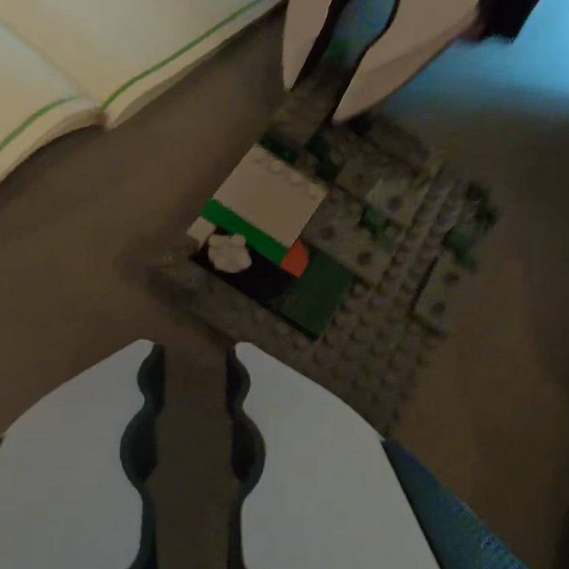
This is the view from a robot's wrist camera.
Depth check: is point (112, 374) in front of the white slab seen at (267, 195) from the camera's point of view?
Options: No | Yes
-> Yes
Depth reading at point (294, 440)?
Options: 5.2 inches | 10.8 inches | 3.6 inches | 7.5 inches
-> 3.6 inches
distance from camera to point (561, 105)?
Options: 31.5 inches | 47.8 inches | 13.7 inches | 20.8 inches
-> 13.7 inches
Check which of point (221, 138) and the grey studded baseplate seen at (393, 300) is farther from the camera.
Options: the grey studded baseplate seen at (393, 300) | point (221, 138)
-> point (221, 138)
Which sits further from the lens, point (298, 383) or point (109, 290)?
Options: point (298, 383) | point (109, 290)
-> point (109, 290)
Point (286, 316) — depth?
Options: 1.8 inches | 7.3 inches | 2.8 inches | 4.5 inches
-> 7.3 inches
